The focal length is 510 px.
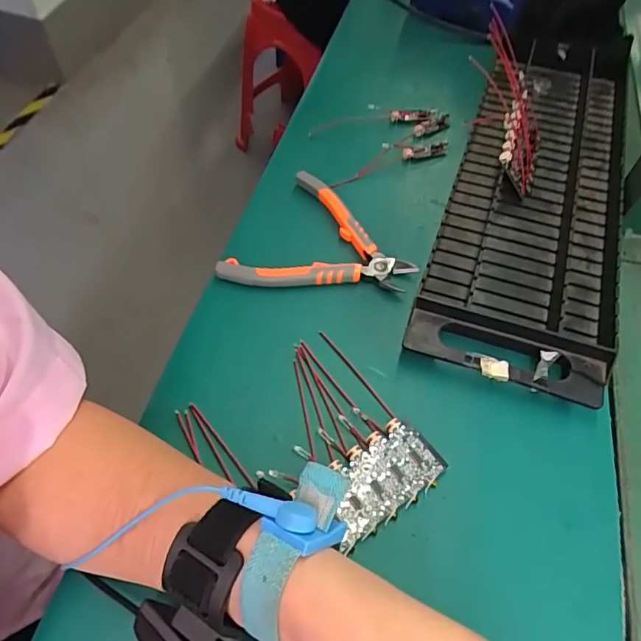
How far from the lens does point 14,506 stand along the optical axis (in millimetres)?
252

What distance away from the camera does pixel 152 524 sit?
22.4cm

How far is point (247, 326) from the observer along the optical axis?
15.32 inches

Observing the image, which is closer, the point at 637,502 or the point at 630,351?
the point at 637,502

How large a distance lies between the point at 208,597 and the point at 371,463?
0.137 metres

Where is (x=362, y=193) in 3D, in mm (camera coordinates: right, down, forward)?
(39, -117, 466)

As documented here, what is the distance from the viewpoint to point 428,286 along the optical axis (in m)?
0.397

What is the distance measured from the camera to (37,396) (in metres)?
0.253

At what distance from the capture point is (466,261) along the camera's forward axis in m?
0.404

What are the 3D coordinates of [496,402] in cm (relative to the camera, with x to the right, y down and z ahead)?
(11.6, 5.4, 33.5)

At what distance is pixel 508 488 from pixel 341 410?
4.48 inches

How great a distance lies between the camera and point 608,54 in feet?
1.624

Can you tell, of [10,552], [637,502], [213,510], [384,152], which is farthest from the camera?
[384,152]

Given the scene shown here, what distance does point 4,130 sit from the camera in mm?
1743

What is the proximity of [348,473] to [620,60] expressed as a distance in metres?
0.488

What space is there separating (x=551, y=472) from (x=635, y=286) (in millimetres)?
180

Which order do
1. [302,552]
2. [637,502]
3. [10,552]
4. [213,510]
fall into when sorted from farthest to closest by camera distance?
1. [10,552]
2. [637,502]
3. [213,510]
4. [302,552]

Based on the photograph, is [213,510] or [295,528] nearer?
[295,528]

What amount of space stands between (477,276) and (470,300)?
2.5cm

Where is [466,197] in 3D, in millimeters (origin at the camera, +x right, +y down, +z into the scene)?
(129, -109, 448)

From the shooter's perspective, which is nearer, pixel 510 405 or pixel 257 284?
pixel 510 405

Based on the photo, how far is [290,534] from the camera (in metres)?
0.194

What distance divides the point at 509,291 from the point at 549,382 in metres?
0.090
